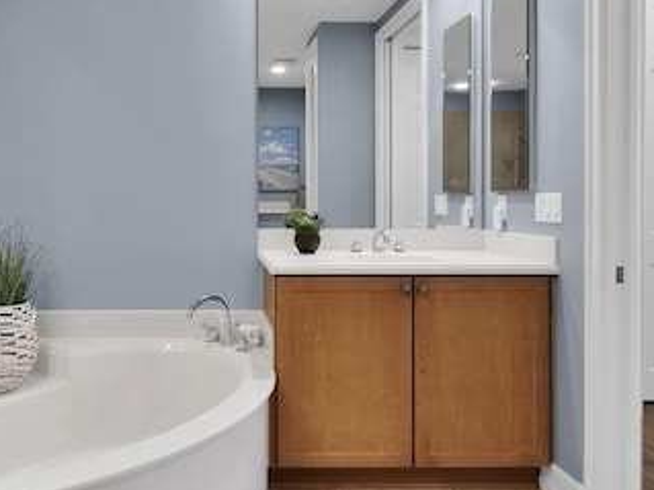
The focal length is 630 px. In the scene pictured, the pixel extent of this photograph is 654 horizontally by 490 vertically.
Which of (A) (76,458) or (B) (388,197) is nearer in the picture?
(A) (76,458)

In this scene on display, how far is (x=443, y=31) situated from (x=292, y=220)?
110 centimetres

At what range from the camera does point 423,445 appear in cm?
252

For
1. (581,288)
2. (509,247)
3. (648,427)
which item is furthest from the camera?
(648,427)

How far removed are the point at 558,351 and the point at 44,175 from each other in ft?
7.14

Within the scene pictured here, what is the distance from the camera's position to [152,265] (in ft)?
8.94

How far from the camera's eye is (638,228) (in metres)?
2.21

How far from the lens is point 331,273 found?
7.81 feet

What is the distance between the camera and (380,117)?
2894 millimetres

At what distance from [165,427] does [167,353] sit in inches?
11.1

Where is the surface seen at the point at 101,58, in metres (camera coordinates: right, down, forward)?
(-0.99, -0.82, 2.59)

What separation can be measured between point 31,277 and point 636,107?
7.81 feet

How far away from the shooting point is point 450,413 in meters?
2.53

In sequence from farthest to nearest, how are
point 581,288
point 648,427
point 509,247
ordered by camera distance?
point 648,427 → point 509,247 → point 581,288

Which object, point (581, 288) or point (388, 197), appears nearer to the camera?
point (581, 288)

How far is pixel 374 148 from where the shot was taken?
2902 mm

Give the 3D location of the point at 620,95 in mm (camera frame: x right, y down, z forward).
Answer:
(922, -492, 2176)

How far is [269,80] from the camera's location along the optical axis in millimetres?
2745

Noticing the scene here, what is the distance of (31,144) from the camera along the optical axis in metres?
2.57

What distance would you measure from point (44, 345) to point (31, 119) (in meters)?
0.98

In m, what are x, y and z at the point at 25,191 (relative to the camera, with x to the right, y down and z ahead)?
(-1.33, -0.23, 2.58)

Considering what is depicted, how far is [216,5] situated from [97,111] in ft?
2.33
